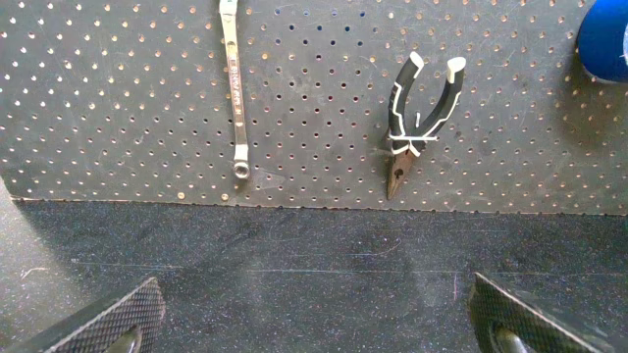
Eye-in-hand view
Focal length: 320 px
Query: how about the wrench @ (234, 88), is it farther than 70 centimetres from the camera
Write 1 for yes and 0 for no.
Result: 0
Query: What's the camera depth reading for the spot at (342, 194)? I need it in cm.
Result: 37.2 centimetres.
Query: which one closer to camera, the spot at (336, 311) or the spot at (162, 151)?
Result: The spot at (336, 311).
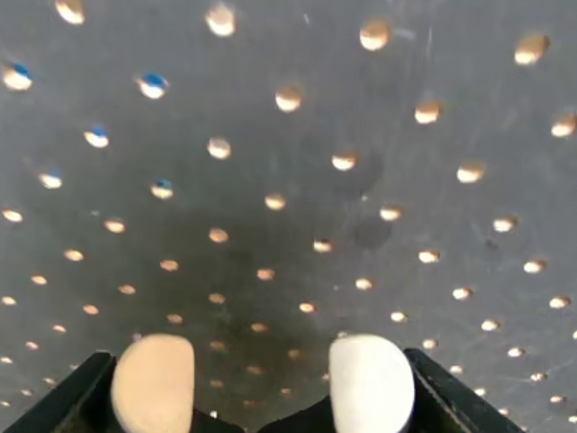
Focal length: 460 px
Query: how about the perforated pegboard @ (270, 169), is it farther than 6 centimetres from the camera
Write 1 for yes and 0 for no.
Result: 1
Query: What's the camera depth reading for the spot at (269, 257)? I need it in cm.
Result: 11.7 centimetres.
Query: which one closer to camera, the spot at (99, 336) or the spot at (367, 152)?
Result: The spot at (367, 152).
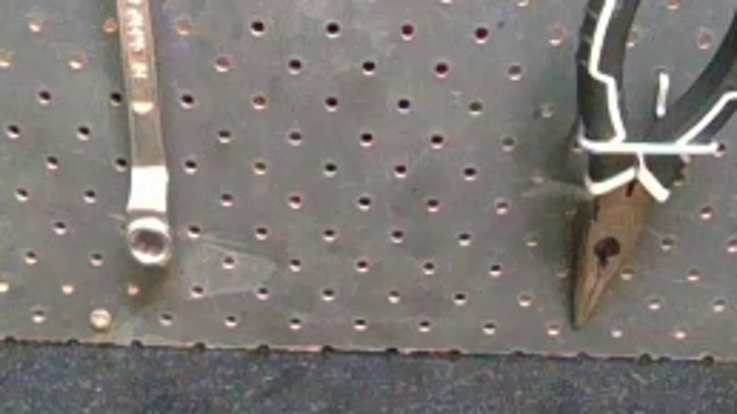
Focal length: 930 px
Query: how about the wrench @ (127, 4), is it farther than 58 centimetres from the camera
Write 1 for yes and 0 for no.
Result: 0
Query: What's the camera depth reading for the spot at (281, 321)? I need it in cm.
Result: 37.2 centimetres.
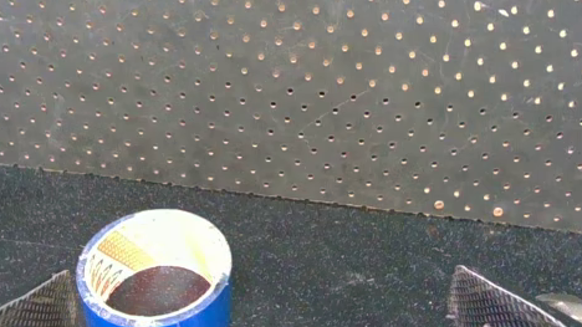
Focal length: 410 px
Query: how about the tape roll @ (157, 291), is it farther than 13 centimetres from the camera
Write 1 for yes and 0 for no.
Result: 1
Query: What's the camera depth reading for the pegboard @ (301, 85)? I need it in cm.
Result: 33.0 centimetres.
